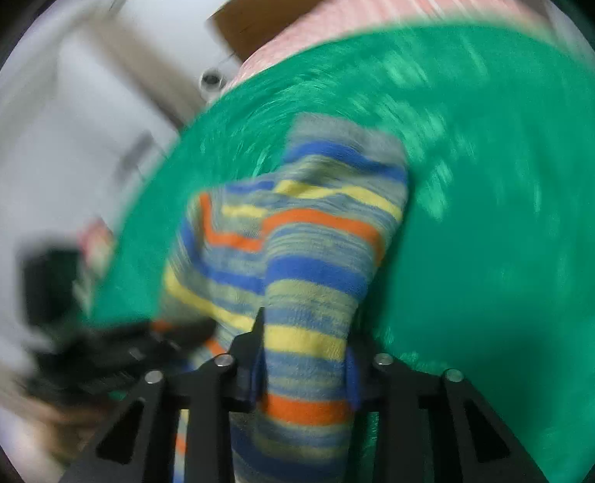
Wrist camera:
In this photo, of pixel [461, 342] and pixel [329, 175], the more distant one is pixel [329, 175].
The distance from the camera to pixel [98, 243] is 485 mm.
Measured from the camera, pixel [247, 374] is 74 mm away.
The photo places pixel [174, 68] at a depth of 1564 mm.
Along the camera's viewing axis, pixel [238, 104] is 562 mm out.
